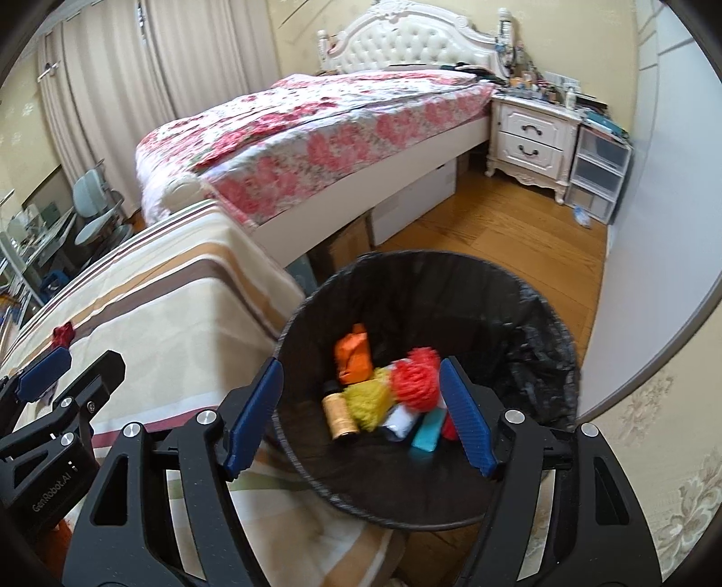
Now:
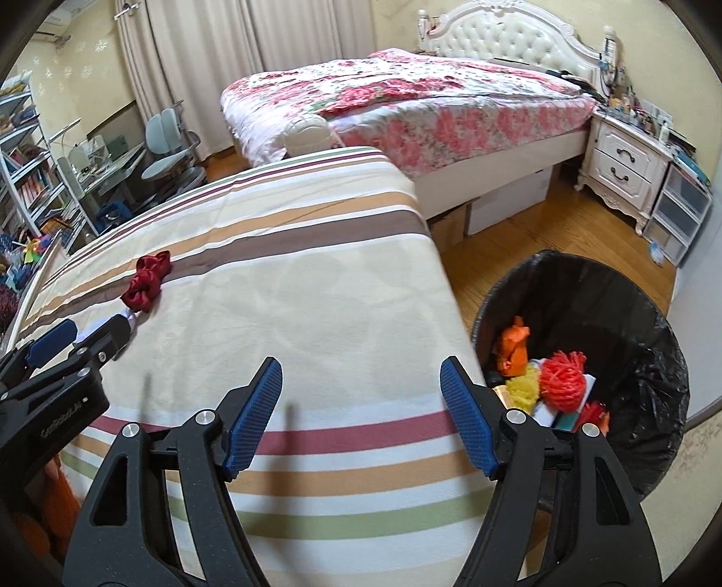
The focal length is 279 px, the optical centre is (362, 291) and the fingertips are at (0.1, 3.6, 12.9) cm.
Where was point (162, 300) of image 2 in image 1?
[69, 359]
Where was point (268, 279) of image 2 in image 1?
[117, 333]
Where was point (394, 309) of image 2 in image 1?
[171, 343]
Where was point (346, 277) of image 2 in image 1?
[153, 323]
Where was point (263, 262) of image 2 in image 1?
[116, 321]
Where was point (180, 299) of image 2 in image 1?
[77, 356]
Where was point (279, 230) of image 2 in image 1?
[128, 294]
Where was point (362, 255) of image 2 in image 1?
[164, 305]
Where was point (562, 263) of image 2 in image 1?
[392, 262]
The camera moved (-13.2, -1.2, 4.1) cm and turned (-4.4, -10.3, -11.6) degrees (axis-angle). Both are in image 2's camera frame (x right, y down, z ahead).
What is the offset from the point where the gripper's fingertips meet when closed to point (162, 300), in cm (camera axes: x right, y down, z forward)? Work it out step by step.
Same point in image 1: (69, 359)
Lens distortion: too large to triangulate
Depth by eye ~ 18.5 cm
Right of the camera ~ -16.3 cm
Down from the camera ~ 0.7 cm
Offset = (right, down, depth) - fingertips = (-16.3, 0.7, 18.5) - (0.1, 3.6, 12.9) = (-16.4, -2.9, 5.6) cm
Between the fingers? no
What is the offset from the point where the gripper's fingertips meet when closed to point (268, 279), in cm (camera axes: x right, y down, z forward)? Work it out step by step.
Same point in image 1: (117, 333)
Lens distortion: too large to triangulate
Depth by eye ~ 18.2 cm
Right of the camera ~ -6.4 cm
Down from the camera ~ -0.9 cm
Offset = (right, down, depth) - fingertips = (-6.4, -0.9, 18.2) - (0.1, 3.6, 12.9) = (-6.5, -4.5, 5.3) cm
Between the fingers? no
